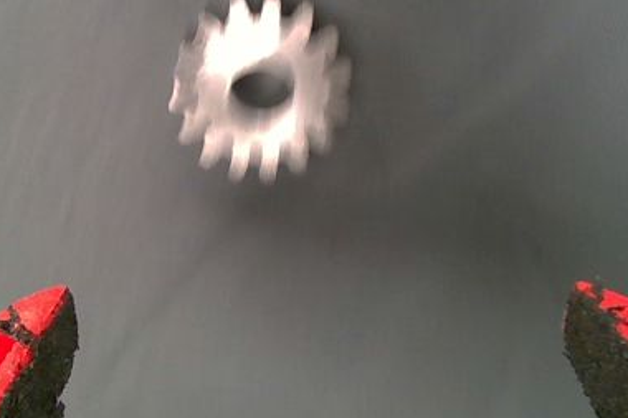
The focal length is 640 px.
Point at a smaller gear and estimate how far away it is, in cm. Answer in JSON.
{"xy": [260, 80], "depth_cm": 15.8}
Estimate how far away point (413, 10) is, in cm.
17.1
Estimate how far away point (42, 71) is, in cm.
17.5
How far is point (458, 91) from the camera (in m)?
0.180
